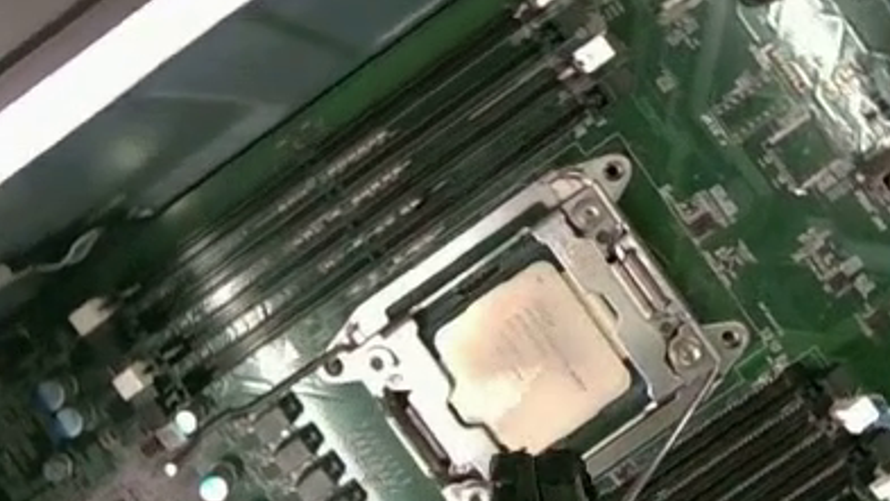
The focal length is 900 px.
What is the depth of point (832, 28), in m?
0.244
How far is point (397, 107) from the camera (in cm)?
24.5
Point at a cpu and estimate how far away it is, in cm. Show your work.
Position in the image: (537, 361)
Opposite edges: (458, 412), (592, 319)
Span in pixels = sqrt((592 - 458)**2 + (412 - 319)**2) = 163 px
Real span ~ 4.4 cm
Depth = focal length * real span / span in pixels = 900 * 4.4 / 163 = 24.3 cm
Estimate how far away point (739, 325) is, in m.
0.244
